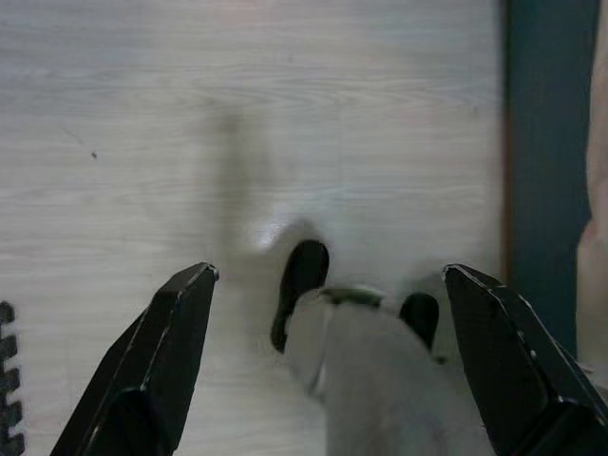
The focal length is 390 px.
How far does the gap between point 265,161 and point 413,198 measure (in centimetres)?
24.3

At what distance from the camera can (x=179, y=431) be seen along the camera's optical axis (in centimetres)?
8.0

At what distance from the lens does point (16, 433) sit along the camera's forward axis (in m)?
0.58

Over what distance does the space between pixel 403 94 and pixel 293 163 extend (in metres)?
0.21

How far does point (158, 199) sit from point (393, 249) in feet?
1.24

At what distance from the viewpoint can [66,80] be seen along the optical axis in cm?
58.5

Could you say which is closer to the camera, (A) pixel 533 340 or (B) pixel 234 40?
(A) pixel 533 340

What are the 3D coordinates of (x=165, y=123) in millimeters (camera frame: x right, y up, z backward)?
(-217, 160, -595)

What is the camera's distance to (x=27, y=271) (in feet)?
1.91

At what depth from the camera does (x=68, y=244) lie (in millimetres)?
587

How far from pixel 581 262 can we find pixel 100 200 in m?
0.65

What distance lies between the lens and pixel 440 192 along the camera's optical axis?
629 millimetres

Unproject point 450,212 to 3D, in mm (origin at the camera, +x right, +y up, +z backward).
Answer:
(235, 24, -632)

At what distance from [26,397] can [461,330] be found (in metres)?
0.71

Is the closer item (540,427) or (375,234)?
(540,427)

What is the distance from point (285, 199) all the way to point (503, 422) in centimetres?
55.4

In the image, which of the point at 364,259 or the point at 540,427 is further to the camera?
the point at 364,259

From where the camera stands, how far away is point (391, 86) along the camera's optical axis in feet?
2.07

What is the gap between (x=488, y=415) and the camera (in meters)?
0.08

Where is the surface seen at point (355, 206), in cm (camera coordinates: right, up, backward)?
(7.8, 3.2, -62.2)

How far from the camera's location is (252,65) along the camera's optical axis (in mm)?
596
